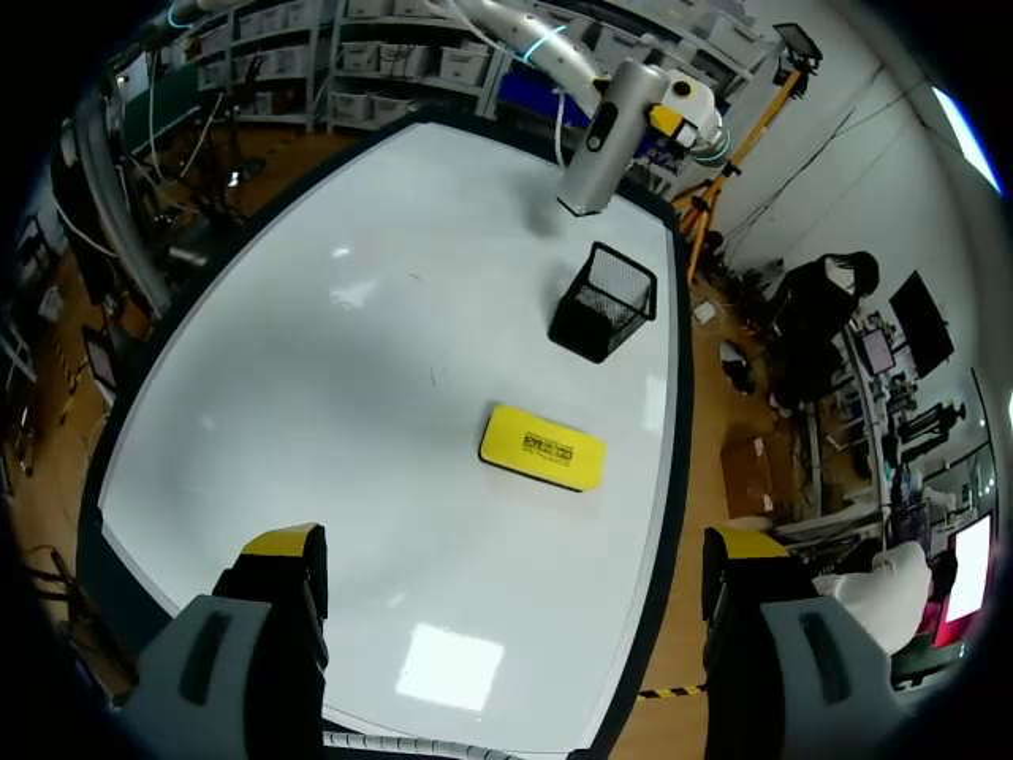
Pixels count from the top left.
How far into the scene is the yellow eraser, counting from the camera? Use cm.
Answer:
28.1
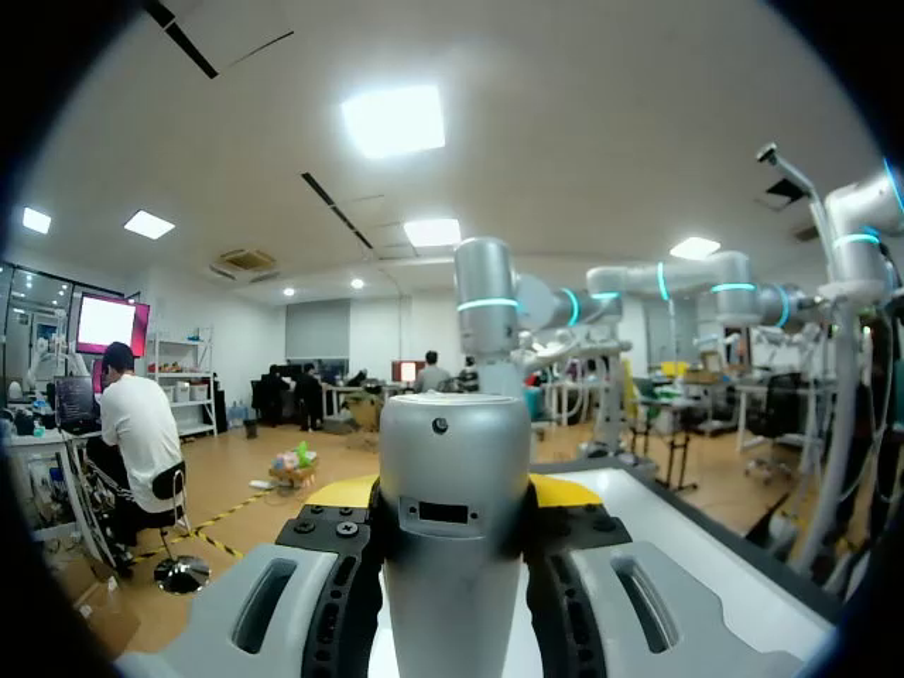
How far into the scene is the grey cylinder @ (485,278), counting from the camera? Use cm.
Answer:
45.5
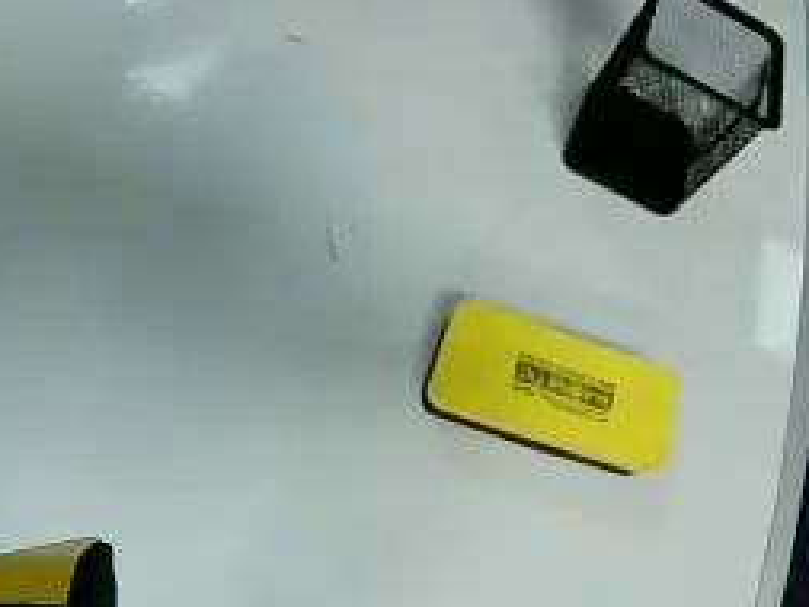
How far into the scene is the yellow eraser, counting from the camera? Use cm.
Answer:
28.3
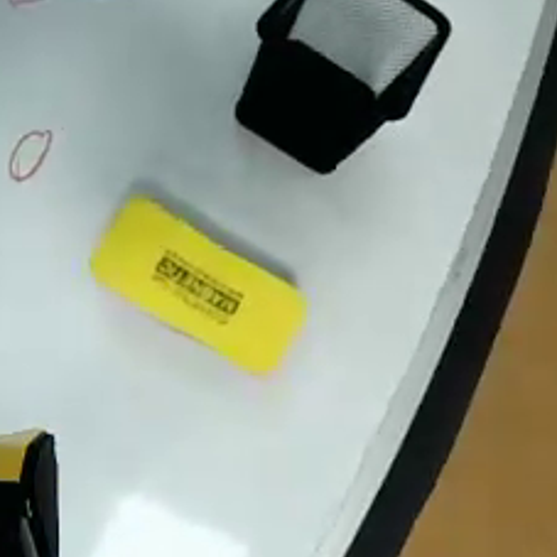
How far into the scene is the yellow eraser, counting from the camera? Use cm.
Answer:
25.1
